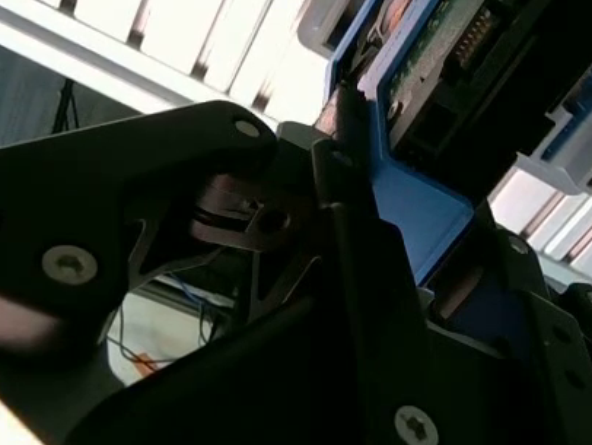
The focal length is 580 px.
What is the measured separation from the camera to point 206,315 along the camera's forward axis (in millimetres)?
1313

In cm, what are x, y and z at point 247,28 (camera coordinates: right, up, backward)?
(-2.7, 11.0, -32.7)

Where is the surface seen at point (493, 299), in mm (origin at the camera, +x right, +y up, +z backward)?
(38, -15, -109)

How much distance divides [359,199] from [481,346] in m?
0.03

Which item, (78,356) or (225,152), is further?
(225,152)

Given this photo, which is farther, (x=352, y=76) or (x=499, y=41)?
(x=352, y=76)

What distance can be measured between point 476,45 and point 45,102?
1321 mm

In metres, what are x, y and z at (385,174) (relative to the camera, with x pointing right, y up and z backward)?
(0.019, 0.010, -0.120)

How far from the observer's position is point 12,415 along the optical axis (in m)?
0.07

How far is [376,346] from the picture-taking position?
73 millimetres

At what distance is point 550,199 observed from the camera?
36.7cm

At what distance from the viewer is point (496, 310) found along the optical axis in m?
0.10

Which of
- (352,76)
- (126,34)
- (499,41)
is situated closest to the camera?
(499,41)

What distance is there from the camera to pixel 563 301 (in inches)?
4.66

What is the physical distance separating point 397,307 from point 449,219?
0.05m

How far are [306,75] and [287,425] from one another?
29.2 centimetres

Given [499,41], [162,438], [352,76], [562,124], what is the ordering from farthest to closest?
[562,124], [352,76], [499,41], [162,438]

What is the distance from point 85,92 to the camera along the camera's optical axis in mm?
1247

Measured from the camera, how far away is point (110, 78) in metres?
0.35

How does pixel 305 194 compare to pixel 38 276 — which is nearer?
pixel 38 276

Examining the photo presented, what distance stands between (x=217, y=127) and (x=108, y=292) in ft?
0.14

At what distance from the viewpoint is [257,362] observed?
7.4 centimetres
